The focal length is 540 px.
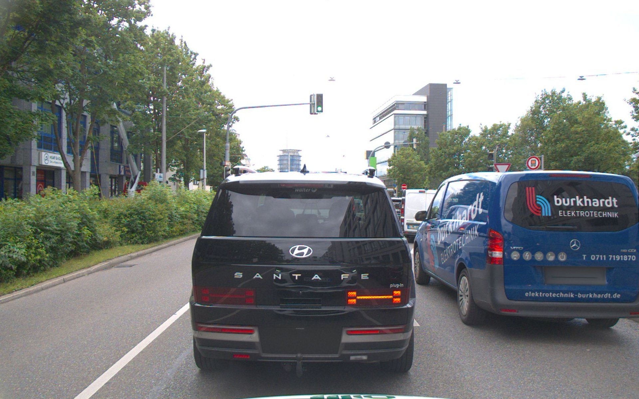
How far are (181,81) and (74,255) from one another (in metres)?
38.4

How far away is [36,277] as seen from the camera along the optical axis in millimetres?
10499

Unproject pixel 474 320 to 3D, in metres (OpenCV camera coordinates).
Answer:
(1.79, 1.42, 6.41)

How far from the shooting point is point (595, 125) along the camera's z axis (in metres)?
45.4

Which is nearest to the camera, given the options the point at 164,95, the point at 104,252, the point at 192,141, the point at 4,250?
the point at 4,250

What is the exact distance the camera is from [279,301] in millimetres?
3747

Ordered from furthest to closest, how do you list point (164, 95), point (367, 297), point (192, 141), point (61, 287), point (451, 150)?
point (451, 150)
point (192, 141)
point (164, 95)
point (61, 287)
point (367, 297)

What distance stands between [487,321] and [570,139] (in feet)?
146

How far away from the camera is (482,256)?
6.28 metres

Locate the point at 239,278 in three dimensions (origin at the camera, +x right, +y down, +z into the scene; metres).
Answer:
(-0.60, 0.55, 3.79)

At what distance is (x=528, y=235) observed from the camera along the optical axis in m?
5.68

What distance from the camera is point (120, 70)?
25.3m

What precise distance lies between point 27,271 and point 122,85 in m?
21.5

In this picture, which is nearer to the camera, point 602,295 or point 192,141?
point 602,295

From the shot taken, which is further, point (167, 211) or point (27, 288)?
point (167, 211)

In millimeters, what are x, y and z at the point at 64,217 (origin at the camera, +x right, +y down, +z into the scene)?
(-5819, 452, 12015)

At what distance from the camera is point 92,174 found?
131 feet

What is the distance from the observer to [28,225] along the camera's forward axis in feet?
33.7

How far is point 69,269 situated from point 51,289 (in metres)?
1.77

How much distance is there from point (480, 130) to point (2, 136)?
50.2 metres

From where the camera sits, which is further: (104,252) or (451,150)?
(451,150)

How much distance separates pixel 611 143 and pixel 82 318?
46.6m

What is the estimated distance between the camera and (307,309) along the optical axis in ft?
12.7
